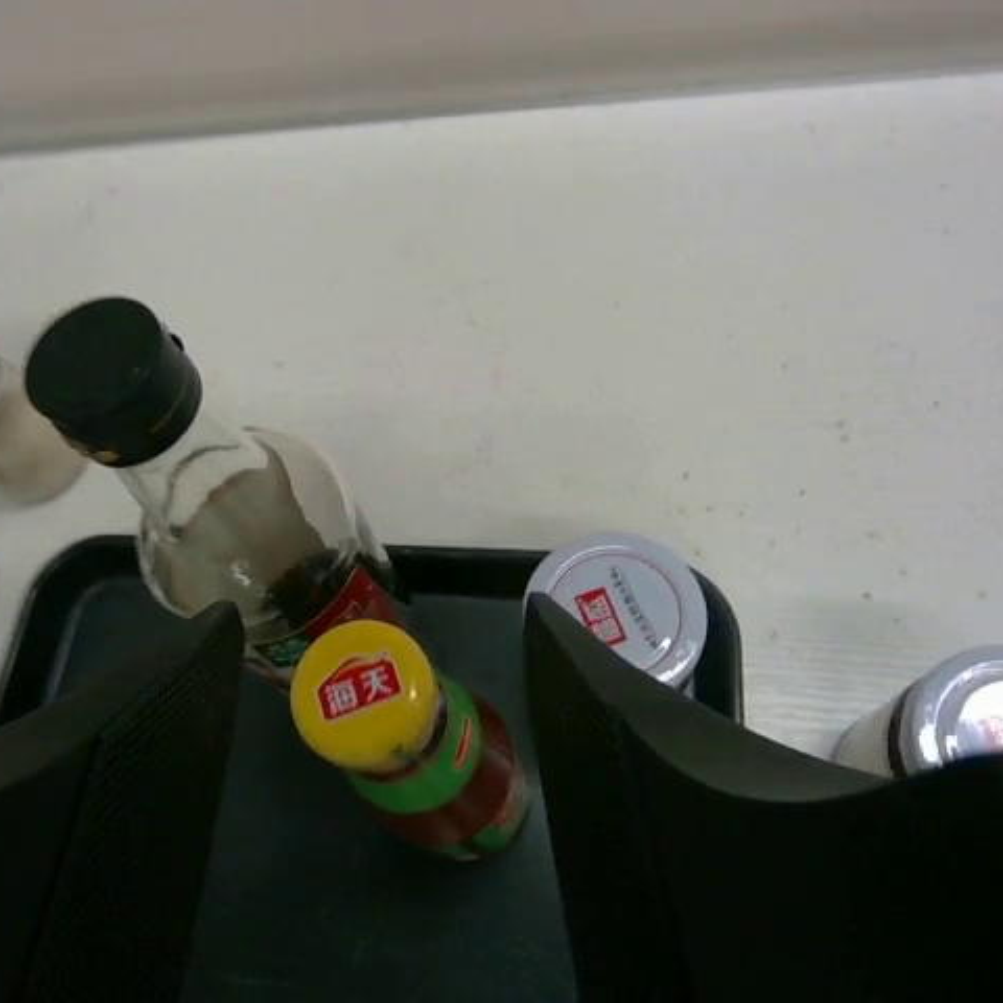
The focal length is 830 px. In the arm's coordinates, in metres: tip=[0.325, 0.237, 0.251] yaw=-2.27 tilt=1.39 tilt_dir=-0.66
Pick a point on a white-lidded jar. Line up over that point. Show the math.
White-lidded jar: at (997, 698)
Spot straight below the gripper: (431, 689)
Offset right in the image: about 0.155 m
Offset up in the image: about 0.011 m
Image right, in the arm's axes = (cos(yaw), sin(yaw)) = (cos(-2.27), sin(-2.27)) = (-0.644, -0.765)
Image up, in the arm's axes = (-sin(yaw), cos(yaw)) = (0.765, -0.644)
Move = offset right * image right + offset up * image up = 0.155 * (-0.644, -0.765) + 0.011 * (0.765, -0.644) = (-0.091, -0.126) m
Target = tip + move = (0.325, 0.237) + (-0.091, -0.126) = (0.234, 0.111) m
Length of the move = sqrt((-0.091)^2 + (-0.126)^2) = 0.155 m
Lined up before the move (within 0.02 m)? 0.155 >= 0.02, so no
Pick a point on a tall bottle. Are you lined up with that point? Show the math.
Tall bottle: at (249, 521)
Spot straight below the gripper: (431, 689)
Offset right in the image: about -0.045 m
Offset up in the image: about 0.046 m
Image right, in the arm's axes = (cos(yaw), sin(yaw)) = (cos(-2.27), sin(-2.27)) = (-0.644, -0.765)
Image up, in the arm's axes = (-sin(yaw), cos(yaw)) = (0.765, -0.644)
Move = offset right * image right + offset up * image up = -0.045 * (-0.644, -0.765) + 0.046 * (0.765, -0.644) = (0.064, 0.005) m
Target = tip + move = (0.325, 0.237) + (0.064, 0.005) = (0.389, 0.242) m
Length of the move = sqrt(0.064^2 + 0.005^2) = 0.064 m
Lined up (within 0.02 m)? 0.064 >= 0.02, so no
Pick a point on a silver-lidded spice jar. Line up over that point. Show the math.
Silver-lidded spice jar: at (636, 594)
Spot straight below the gripper: (431, 689)
Offset right in the image: about 0.054 m
Offset up in the image: about 0.055 m
Image right, in the arm's axes = (cos(yaw), sin(yaw)) = (cos(-2.27), sin(-2.27)) = (-0.644, -0.765)
Image up, in the arm's axes = (-sin(yaw), cos(yaw)) = (0.765, -0.644)
Move = offset right * image right + offset up * image up = 0.054 * (-0.644, -0.765) + 0.055 * (0.765, -0.644) = (0.007, -0.077) m
Target = tip + move = (0.325, 0.237) + (0.007, -0.077) = (0.332, 0.160) m
Length of the move = sqrt(0.007^2 + (-0.077)^2) = 0.077 m
Lined up before the move (within 0.02 m)? 0.077 >= 0.02, so no
